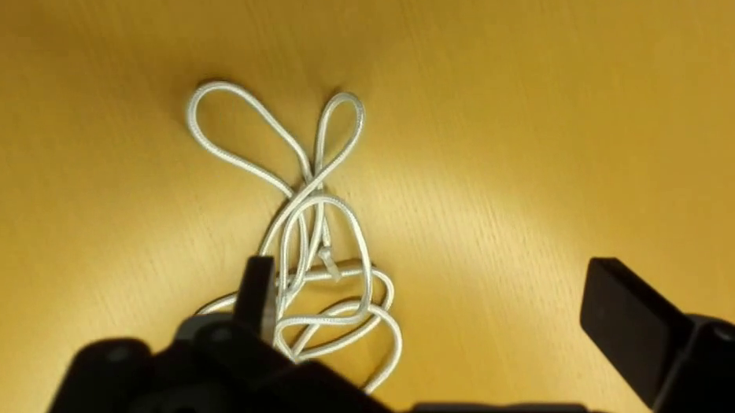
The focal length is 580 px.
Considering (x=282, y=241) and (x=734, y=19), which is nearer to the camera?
(x=282, y=241)

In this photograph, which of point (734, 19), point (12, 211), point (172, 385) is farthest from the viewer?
point (734, 19)

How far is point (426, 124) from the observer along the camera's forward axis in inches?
16.77

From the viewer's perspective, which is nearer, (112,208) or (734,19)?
(112,208)

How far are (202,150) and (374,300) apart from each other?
0.17 metres

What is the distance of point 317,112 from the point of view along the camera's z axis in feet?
1.33

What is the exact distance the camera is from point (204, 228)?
15.83 inches

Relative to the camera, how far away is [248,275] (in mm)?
139

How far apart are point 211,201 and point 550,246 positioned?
26.6 cm

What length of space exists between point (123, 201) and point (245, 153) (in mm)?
90

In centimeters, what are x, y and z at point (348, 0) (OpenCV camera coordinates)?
(-1.4, -14.2, 39.5)

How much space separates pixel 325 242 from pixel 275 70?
128 mm

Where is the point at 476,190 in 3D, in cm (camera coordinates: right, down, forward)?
(8.2, -1.2, 44.6)

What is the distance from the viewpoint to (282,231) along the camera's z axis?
414 millimetres

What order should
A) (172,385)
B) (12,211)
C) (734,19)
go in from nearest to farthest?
1. (172,385)
2. (12,211)
3. (734,19)

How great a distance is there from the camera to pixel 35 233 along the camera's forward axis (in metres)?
0.38

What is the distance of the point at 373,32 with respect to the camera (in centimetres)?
40.3

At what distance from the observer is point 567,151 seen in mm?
458

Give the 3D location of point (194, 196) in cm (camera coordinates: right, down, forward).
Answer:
(-12.1, -0.7, 39.6)

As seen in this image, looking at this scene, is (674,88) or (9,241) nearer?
(9,241)

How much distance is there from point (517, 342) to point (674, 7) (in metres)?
0.28

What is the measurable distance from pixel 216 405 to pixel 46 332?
0.34 meters

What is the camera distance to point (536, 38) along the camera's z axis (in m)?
0.43
